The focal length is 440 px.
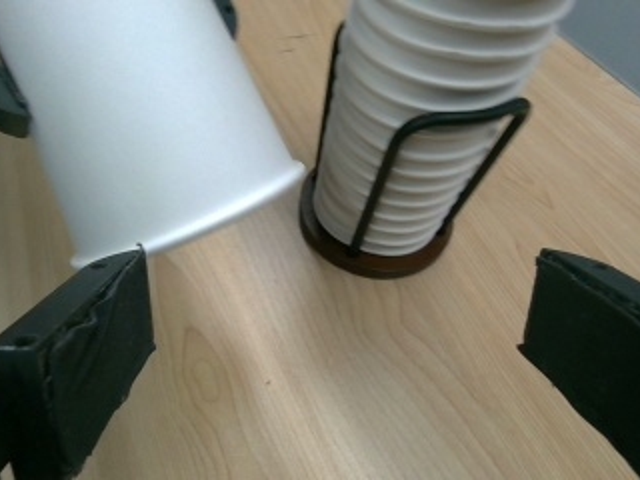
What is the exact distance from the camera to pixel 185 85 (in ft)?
0.38

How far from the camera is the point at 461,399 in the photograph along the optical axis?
0.798 ft

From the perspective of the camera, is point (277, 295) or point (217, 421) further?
point (277, 295)

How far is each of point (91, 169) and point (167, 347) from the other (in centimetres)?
14.6

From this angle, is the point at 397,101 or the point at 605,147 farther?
the point at 605,147

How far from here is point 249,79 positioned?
0.451 feet

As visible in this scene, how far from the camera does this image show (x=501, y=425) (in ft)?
0.78

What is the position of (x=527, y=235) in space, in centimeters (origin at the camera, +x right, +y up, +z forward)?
(14.8, 0.4, 31.8)

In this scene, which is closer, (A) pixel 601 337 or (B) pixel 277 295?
(A) pixel 601 337

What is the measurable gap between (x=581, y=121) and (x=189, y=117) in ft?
1.33

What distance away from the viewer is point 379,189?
0.22 meters

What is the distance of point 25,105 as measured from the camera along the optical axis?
0.382ft

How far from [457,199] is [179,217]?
0.620ft

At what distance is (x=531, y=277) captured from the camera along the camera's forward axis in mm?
297

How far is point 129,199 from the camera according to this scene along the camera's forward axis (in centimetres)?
11.7

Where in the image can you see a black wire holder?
(417, 171)

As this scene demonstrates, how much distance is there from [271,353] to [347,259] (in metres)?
0.07

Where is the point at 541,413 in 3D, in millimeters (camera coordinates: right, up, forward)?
(122, -96, 245)
